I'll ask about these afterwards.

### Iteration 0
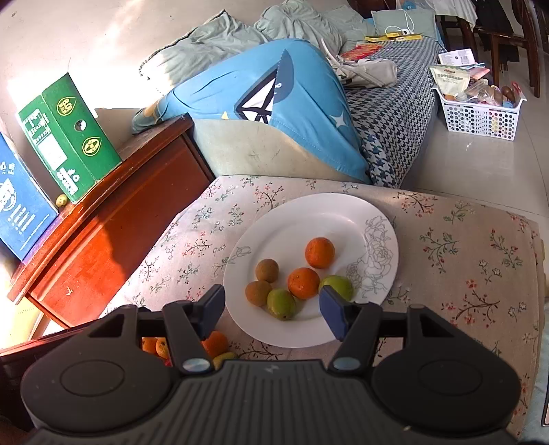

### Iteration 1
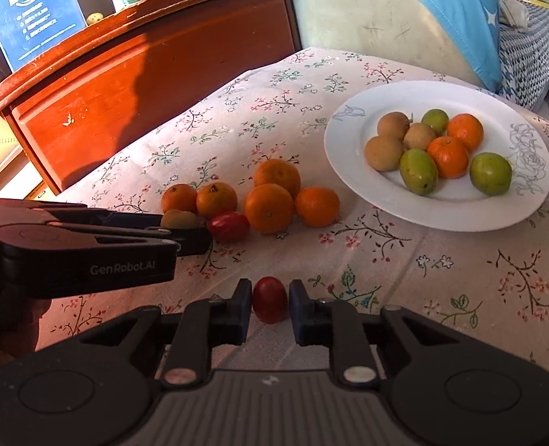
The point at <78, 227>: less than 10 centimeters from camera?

No

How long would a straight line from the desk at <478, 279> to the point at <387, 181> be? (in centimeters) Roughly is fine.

9 centimeters

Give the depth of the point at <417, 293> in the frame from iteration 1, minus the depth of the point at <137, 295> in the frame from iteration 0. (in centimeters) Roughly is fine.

-22 centimeters

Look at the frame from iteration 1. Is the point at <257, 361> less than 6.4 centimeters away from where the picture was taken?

No

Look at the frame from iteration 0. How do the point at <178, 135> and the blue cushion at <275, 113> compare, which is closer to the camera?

The blue cushion at <275, 113>

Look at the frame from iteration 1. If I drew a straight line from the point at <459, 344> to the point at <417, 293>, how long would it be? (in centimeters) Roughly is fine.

10 centimeters

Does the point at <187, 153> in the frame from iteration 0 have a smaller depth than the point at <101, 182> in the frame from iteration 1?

No

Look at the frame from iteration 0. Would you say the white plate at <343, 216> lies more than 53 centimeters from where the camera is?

No

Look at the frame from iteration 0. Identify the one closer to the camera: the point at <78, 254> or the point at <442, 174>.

The point at <78, 254>

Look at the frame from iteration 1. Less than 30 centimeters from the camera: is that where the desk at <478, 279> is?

Yes

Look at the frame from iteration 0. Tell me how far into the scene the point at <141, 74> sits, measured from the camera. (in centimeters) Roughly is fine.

55 centimeters

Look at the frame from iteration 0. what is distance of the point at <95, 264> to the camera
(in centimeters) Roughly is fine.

38 centimeters

